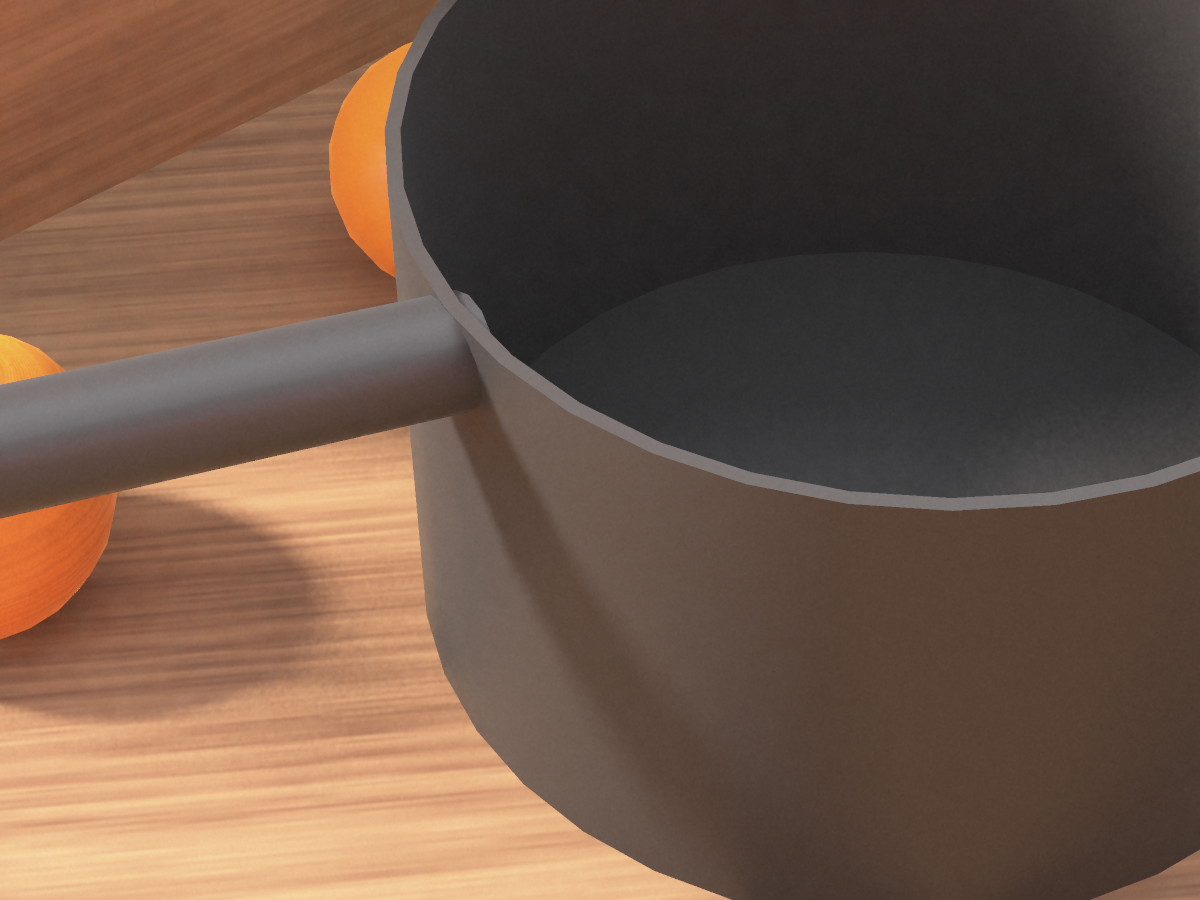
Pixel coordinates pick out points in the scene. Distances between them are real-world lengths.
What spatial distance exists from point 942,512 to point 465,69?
0.544ft

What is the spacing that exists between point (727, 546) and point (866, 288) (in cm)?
20.1

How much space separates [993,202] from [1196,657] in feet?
0.597

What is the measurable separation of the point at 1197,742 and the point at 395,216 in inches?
6.98

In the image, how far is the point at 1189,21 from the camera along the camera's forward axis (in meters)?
0.721

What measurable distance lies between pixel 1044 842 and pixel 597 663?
90 mm

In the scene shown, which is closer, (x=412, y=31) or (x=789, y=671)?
(x=789, y=671)

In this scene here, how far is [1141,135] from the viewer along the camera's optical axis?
74.6 cm

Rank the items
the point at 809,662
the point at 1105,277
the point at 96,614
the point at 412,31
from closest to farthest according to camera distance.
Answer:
1. the point at 809,662
2. the point at 96,614
3. the point at 1105,277
4. the point at 412,31

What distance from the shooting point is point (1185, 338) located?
2.523 feet

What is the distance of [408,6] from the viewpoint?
33.40 inches

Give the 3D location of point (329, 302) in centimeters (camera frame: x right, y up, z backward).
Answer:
(-6.1, 3.3, -78.7)

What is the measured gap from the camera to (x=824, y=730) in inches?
24.44

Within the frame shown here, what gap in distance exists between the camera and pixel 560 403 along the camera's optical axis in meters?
0.596

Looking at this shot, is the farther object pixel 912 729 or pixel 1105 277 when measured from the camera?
pixel 1105 277

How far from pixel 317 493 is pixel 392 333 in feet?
0.467

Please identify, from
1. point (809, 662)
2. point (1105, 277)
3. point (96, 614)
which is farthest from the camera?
point (1105, 277)

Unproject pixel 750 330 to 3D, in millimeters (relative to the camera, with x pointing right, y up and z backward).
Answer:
(34, 27, -774)

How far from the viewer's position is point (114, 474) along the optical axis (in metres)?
0.582

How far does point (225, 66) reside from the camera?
0.819 meters

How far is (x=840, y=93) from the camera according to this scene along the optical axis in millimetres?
762

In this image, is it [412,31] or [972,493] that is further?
[412,31]

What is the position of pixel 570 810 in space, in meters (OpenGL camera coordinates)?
(-0.006, -0.070, -0.675)
